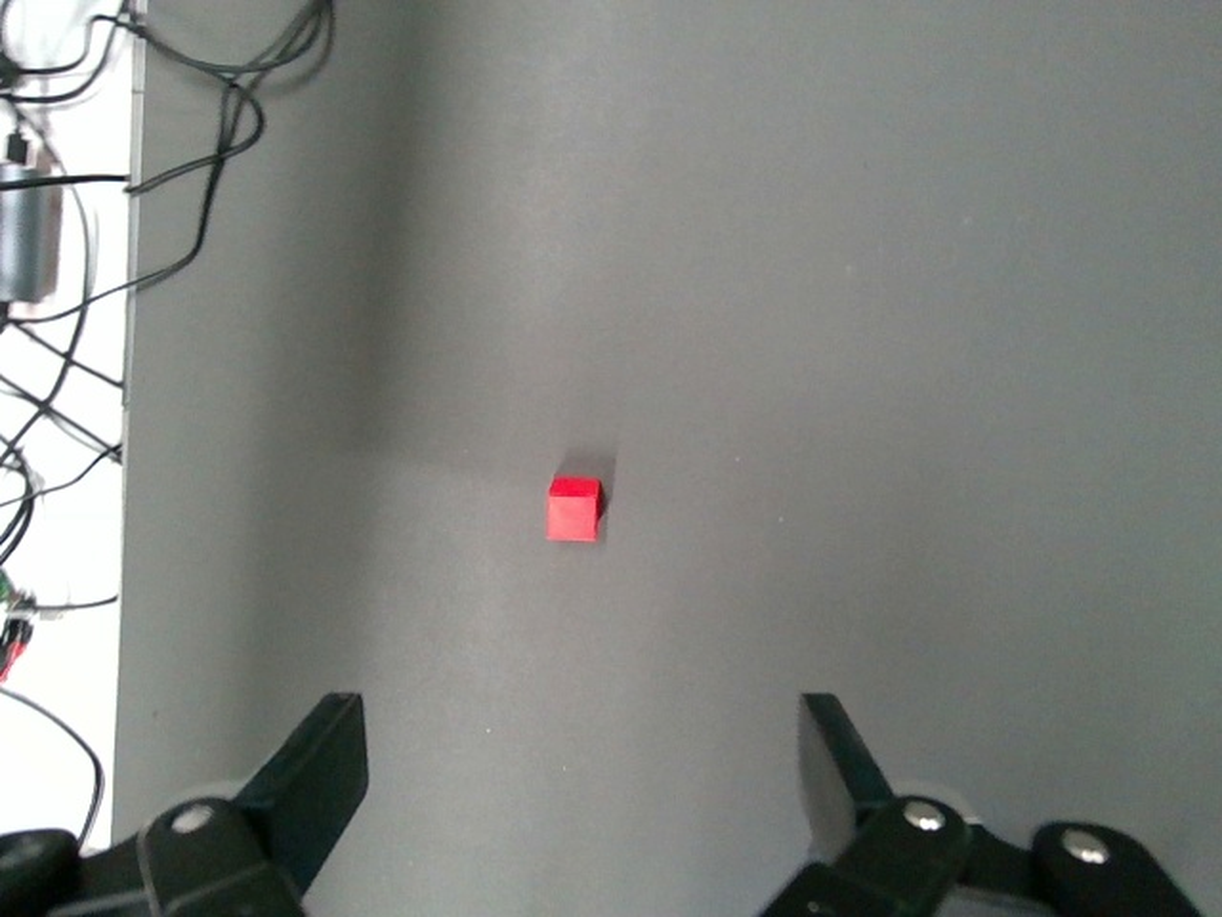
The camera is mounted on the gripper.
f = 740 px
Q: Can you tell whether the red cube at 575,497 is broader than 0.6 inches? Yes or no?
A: Yes.
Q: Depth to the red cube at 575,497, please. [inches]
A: 22.8
